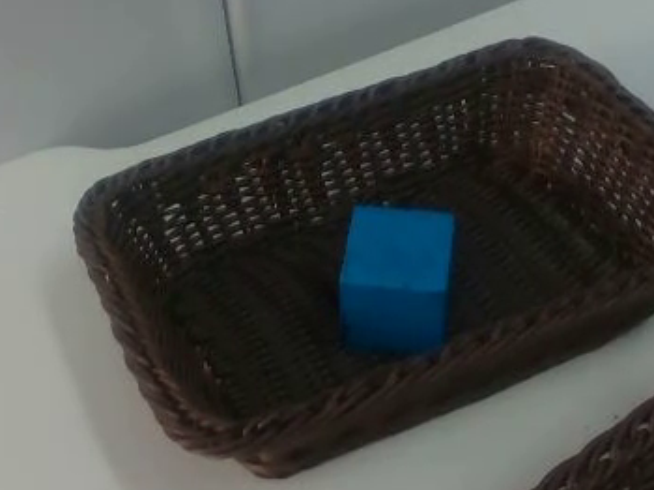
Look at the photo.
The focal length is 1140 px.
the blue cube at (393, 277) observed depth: 52.0 centimeters.
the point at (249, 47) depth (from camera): 74.5 centimeters.
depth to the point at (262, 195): 60.7 centimeters.
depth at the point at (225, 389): 54.6 centimeters.
